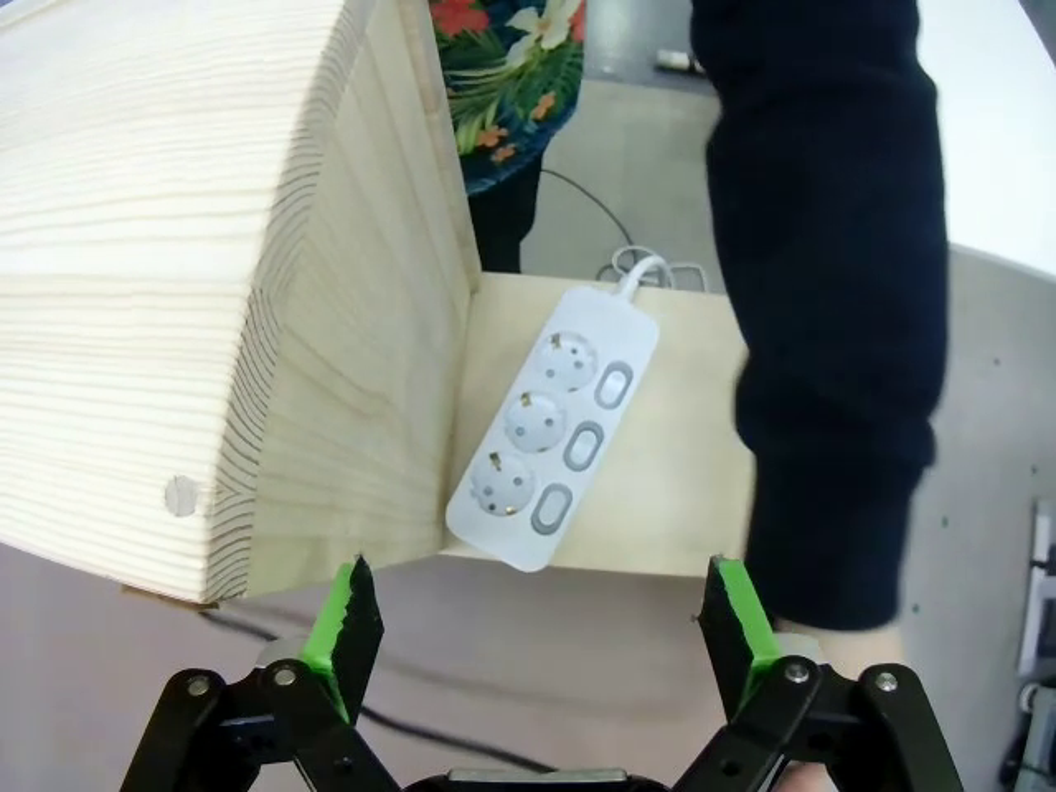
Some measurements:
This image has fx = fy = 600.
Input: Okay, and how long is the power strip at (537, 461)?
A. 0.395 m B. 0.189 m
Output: B. 0.189 m
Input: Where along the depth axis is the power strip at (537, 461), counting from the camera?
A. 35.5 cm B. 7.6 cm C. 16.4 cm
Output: A. 35.5 cm
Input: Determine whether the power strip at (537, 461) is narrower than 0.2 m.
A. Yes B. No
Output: A. Yes
